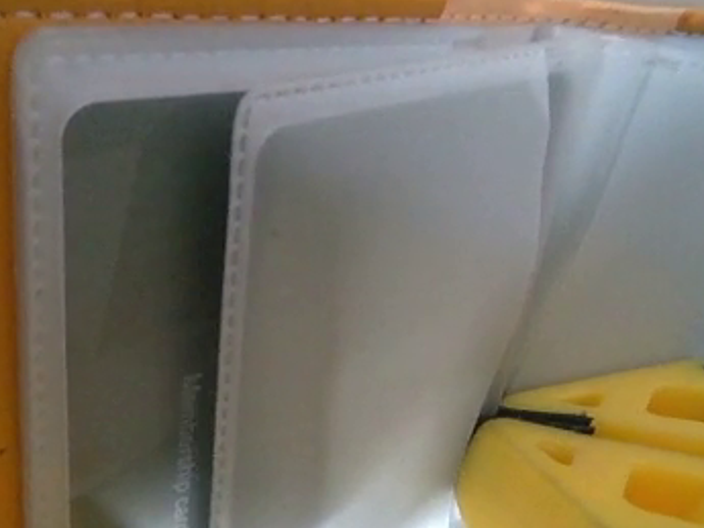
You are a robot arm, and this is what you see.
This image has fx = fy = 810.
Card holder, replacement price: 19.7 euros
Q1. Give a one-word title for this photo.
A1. Sleeves

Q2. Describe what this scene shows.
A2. A card holder with cloudy, see-through plastic pockets lies open, with an orange cover showing along its edges. A dark card with small pale lettering sits in the pocket on the left. Yellow gripper fingers come in at the lower right, with a black piece between them.

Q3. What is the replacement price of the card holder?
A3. 19.7 euros

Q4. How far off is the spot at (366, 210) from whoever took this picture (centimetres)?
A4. 8.8 centimetres

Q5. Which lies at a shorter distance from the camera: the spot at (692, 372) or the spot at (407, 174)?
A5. the spot at (407, 174)

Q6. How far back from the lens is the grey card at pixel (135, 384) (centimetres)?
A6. 7.9 centimetres

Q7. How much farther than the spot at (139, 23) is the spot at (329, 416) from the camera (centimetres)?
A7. 2.8 centimetres

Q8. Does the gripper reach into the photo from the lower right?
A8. Yes, it does.

